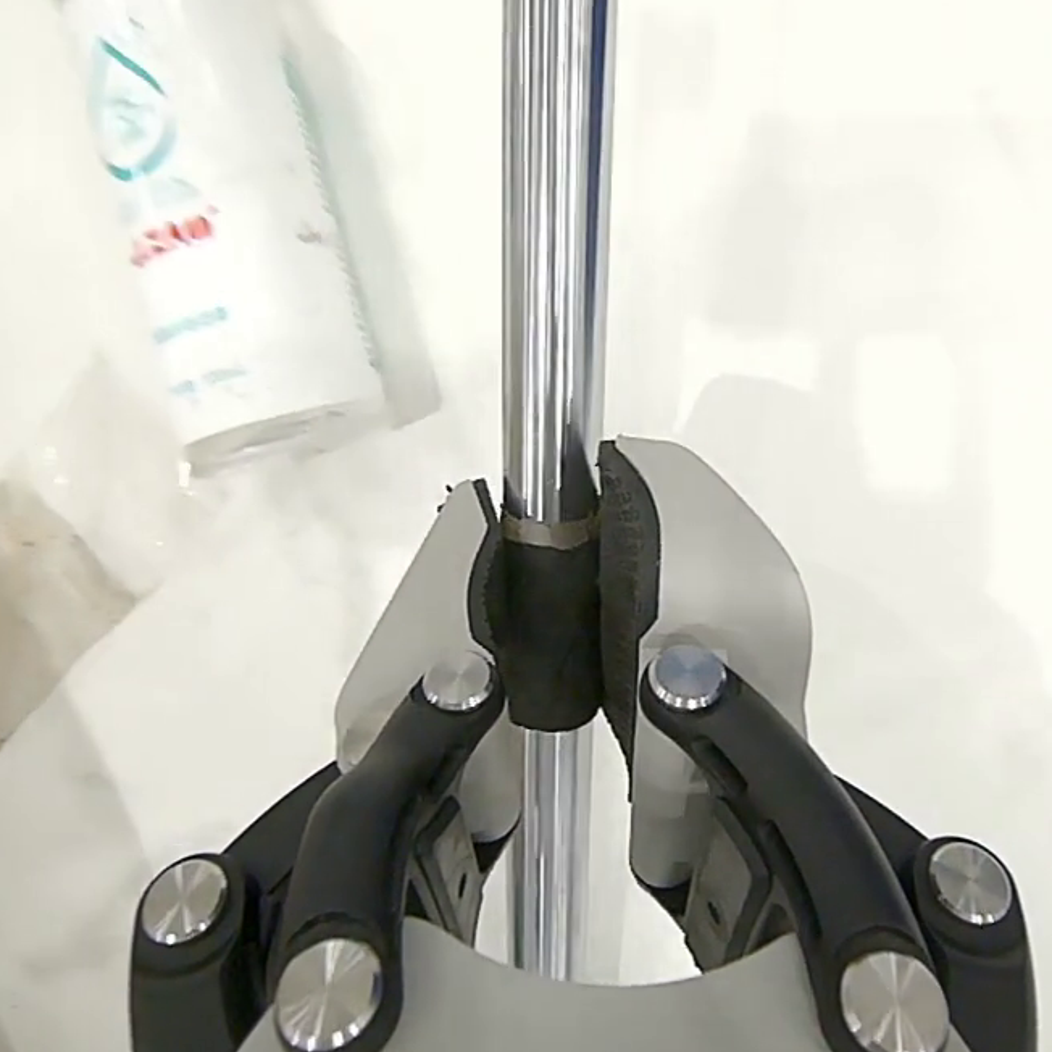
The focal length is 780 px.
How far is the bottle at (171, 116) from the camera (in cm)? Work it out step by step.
Real span ≈ 3.7 cm
Opposite edges: (94, 139), (293, 80)
Span in pixels = √((293 - 94)² + (139 - 80)²) = 208 px
Depth = focal length × real span / span in pixels = 780 × 3.7 / 208 = 13.9 cm
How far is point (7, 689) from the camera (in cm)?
20.0
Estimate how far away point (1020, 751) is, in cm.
15.4
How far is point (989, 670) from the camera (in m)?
0.154
